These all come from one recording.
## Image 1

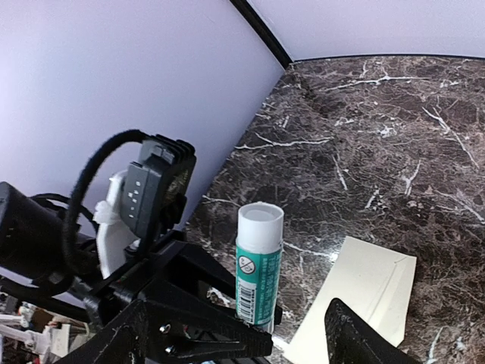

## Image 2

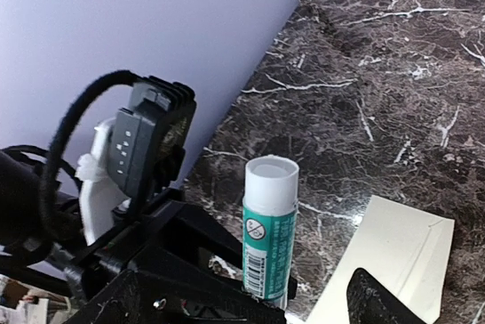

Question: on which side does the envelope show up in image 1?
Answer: Right.

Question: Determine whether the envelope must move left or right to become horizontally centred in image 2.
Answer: Left.

